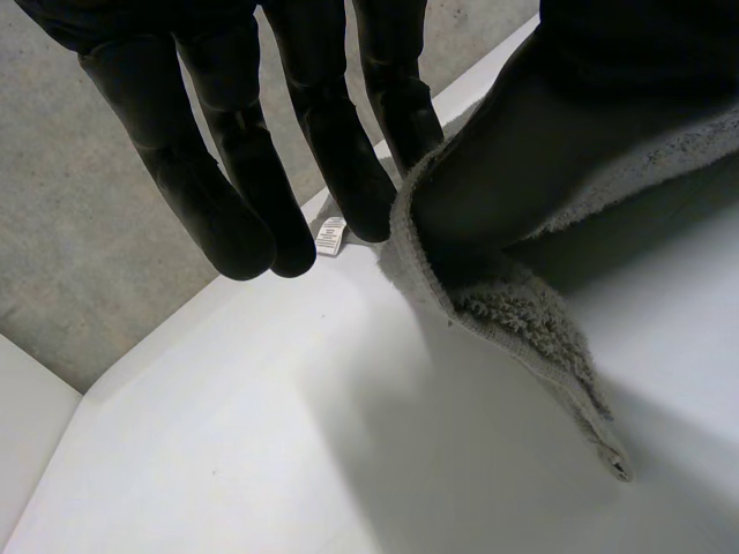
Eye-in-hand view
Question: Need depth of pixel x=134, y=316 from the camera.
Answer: It's about 63.4 centimeters away.

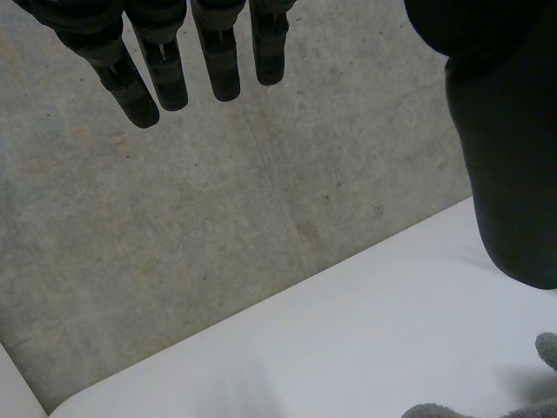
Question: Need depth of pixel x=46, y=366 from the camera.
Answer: It's about 62.8 centimeters away.

